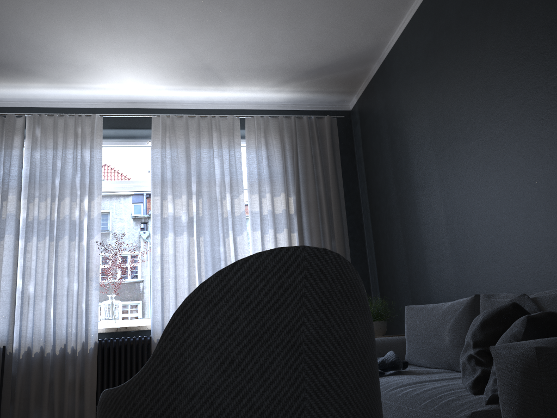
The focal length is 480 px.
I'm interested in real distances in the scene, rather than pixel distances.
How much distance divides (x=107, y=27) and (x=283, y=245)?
2.30 meters

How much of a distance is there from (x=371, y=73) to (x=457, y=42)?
149 centimetres

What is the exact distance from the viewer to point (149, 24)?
3.63m

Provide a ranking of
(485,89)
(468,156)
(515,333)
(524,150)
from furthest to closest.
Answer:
(468,156)
(485,89)
(524,150)
(515,333)

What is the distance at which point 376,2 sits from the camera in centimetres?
357

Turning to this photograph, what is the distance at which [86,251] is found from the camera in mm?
4151

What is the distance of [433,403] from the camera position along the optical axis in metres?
1.70

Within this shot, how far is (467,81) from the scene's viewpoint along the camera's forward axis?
297 cm

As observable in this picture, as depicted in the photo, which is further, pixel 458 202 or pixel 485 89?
pixel 458 202

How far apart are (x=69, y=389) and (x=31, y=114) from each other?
2.45m

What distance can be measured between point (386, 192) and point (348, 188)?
70 centimetres

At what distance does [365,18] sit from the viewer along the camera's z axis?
3746 mm

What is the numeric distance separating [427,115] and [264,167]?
1.70 meters

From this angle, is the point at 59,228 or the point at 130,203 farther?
the point at 130,203

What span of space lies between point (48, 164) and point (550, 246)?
3971 millimetres

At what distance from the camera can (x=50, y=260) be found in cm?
408

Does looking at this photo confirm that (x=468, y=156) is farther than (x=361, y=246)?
No

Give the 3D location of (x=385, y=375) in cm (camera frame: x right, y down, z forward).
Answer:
(55, 82, 248)

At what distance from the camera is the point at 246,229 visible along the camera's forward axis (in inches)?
176

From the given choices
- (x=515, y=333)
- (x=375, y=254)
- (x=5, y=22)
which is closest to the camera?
(x=515, y=333)

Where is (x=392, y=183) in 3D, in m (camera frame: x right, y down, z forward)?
(0.98, -0.28, 4.13)

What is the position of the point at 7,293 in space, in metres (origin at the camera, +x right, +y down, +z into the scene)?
(-2.26, 0.64, 4.03)

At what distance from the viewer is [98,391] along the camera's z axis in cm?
394
